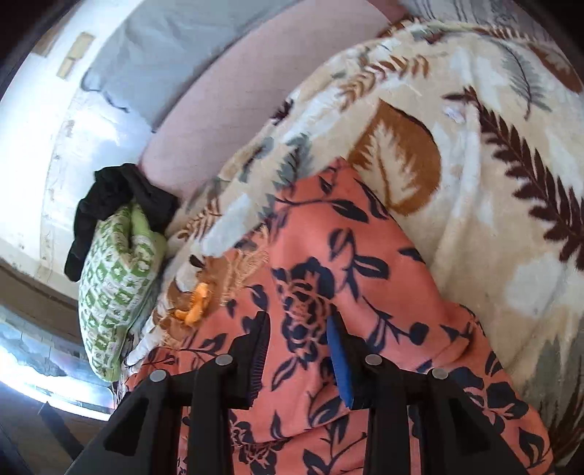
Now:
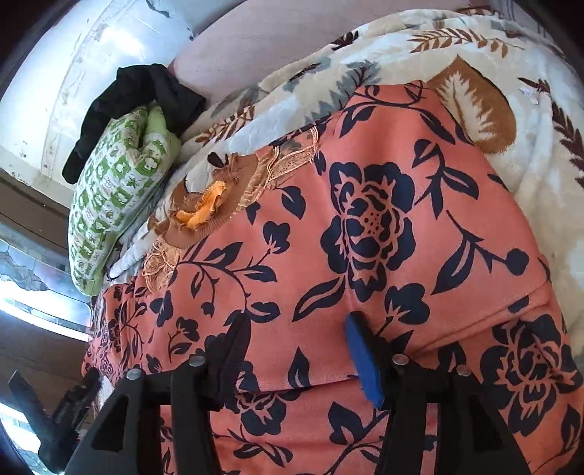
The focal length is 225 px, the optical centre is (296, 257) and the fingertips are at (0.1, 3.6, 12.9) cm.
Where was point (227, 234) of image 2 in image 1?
[214, 327]
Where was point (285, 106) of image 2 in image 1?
[240, 204]
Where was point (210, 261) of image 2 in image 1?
[203, 348]
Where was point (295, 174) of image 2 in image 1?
[256, 273]
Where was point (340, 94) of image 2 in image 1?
[282, 183]
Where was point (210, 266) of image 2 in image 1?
[203, 352]
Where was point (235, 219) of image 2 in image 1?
[219, 315]
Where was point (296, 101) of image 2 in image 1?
[248, 198]
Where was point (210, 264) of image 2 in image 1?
[203, 351]
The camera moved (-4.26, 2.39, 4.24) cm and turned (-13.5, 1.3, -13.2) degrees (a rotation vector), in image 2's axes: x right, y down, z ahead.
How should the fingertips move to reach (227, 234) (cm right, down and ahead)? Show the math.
Match in image 1: (214, 327)
Lens distortion: too large to triangulate
Estimated depth ≈ 17.8 cm
Right of the camera ≈ -5.6 cm
Down from the camera ≈ -1.9 cm
From the fingertips = (right, down, depth) − fingertips = (-5.6, -1.9, 17.8) − (0.1, 3.6, 12.9) = (-5.7, -5.5, 4.9) cm
Between the fingers? no
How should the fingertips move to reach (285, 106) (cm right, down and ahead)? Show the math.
Match in image 1: (240, 204)
Lens distortion: large, but it mostly cancels out here
With the camera's turn undone = (240, 204) rotated by (13.5, -1.3, 13.2) degrees = (250, 130)
Parallax in x = 250 − 285 = -35 px
Pixels from centre = 250 − 296 = -46 px
Depth = (focal length × move right − pixels from centre × move ahead) ÷ parallax = (225 × (-4.26) − (-46) × 4.24) ÷ (-35) = (-958.5 − (-195.04)) ÷ (-35) = -763.46 ÷ (-35) = 21.8 cm
Right of the camera ≈ -1.3 cm
Down from the camera ≈ -17.5 cm
From the fingertips = (right, down, depth) − fingertips = (-1.3, -17.5, 21.8) − (0.1, 3.6, 12.9) = (-1.4, -21.1, 8.9) cm
Between the fingers? no
